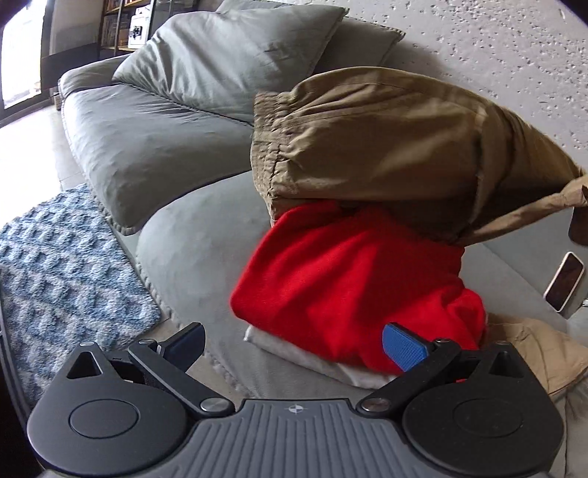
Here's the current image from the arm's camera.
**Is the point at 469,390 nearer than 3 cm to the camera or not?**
No

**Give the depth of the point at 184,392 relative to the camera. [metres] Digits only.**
0.061

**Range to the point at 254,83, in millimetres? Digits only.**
633

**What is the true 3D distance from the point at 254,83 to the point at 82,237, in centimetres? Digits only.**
71.6

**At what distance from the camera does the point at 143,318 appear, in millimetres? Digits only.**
596

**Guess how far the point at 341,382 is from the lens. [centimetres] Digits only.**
24.3

